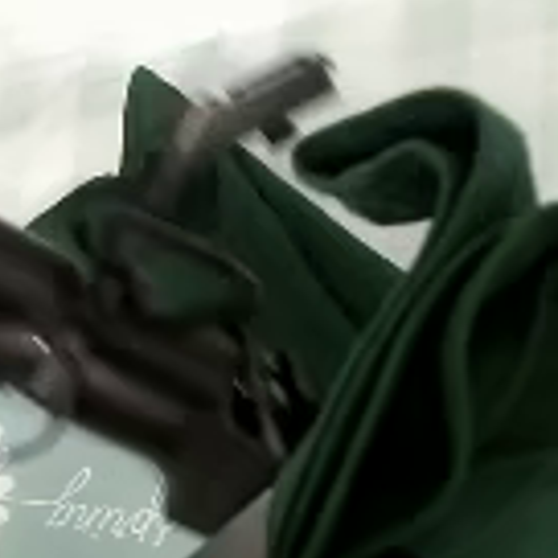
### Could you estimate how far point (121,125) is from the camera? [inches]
24.3

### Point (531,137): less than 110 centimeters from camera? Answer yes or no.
Yes.

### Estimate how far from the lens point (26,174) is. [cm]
65.6

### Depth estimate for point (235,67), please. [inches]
22.8

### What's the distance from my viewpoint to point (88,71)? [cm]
64.6

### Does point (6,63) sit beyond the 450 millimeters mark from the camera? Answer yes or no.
Yes.

